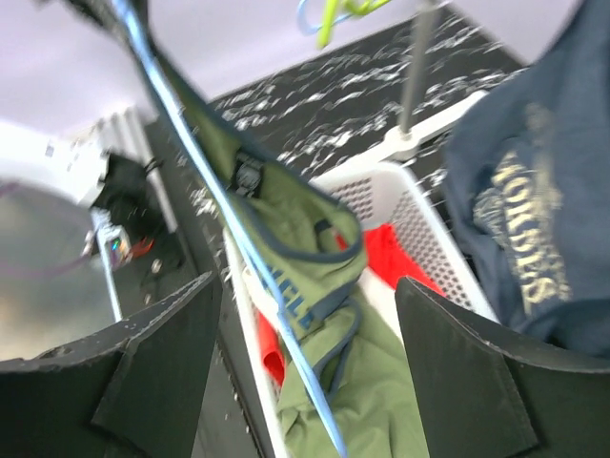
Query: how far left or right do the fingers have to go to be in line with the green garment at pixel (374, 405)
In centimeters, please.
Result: right by 6.5 centimeters
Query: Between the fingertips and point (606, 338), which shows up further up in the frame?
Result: the fingertips
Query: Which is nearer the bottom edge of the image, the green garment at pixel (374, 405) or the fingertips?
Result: the green garment at pixel (374, 405)
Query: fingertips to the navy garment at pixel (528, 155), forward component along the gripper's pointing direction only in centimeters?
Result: 29.6 centimeters
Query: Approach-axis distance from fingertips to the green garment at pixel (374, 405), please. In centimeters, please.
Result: 2.3 centimeters
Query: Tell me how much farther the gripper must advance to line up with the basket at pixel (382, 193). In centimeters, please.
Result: 31.3 centimeters
